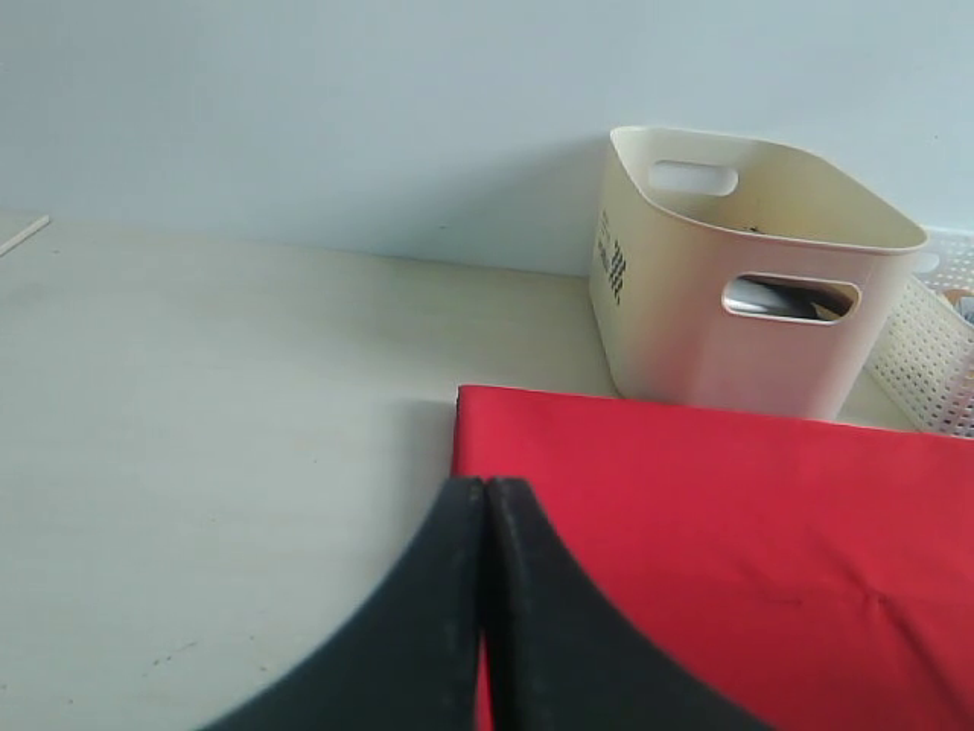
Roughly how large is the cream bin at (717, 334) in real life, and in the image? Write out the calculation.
Real span ≈ 22.6 cm
Edges: (592, 255), (896, 295)
Apparent span = √((896 − 592)² + (295 − 255)²) = 307 px
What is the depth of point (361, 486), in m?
0.414
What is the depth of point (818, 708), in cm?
30.8
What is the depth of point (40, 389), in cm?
45.9
